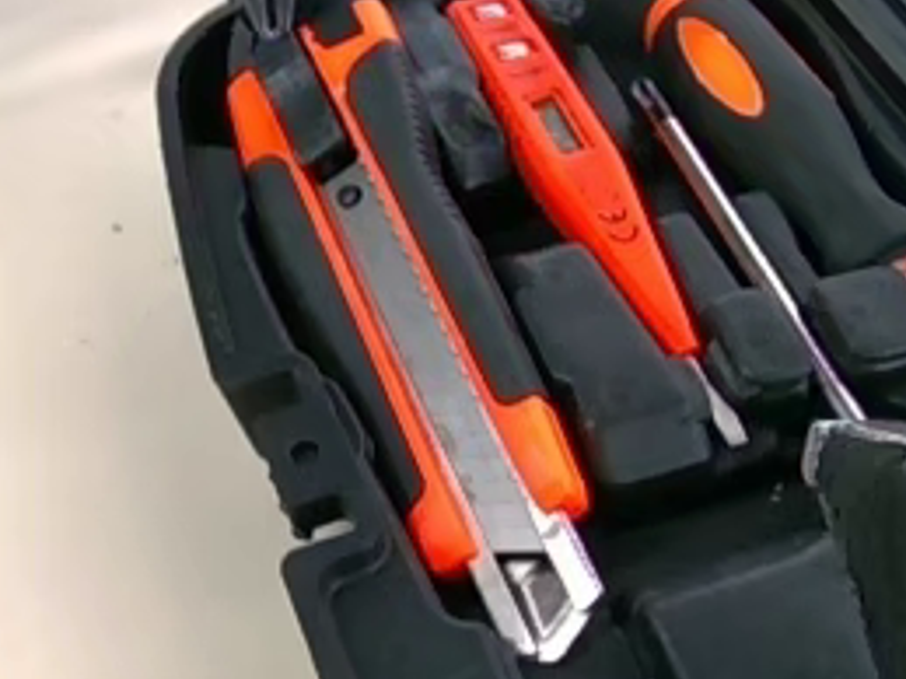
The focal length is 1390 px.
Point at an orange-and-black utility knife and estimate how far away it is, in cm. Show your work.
Pixel: (365, 239)
Opposite edges: (322, 358), (493, 287)
Size in the image = √((493 - 322)² + (358 - 287)²) = 185 px
True size ≈ 3.2 cm
Distance from the camera = focal length × true size / size in the image = 1390 × 3.2 / 185 = 24.0 cm
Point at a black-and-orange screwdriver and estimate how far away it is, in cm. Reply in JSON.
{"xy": [746, 92], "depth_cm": 26.6}
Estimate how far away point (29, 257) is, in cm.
30.3
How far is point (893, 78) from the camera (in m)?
0.261
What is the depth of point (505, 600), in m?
0.210
